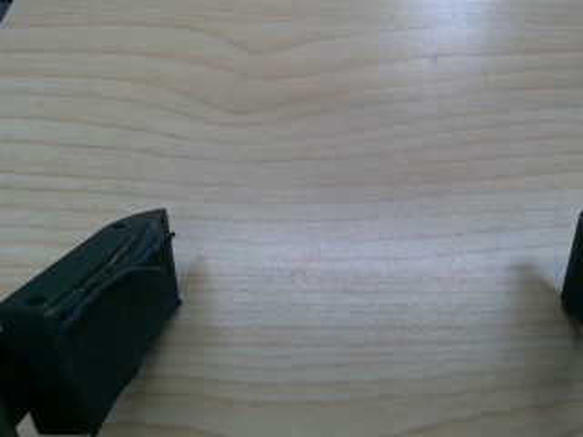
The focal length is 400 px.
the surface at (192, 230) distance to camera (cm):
10.8
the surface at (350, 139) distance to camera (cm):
11.5
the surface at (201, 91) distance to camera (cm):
12.7
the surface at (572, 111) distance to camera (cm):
11.2
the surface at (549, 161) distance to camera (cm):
10.6
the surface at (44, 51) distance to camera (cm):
14.0
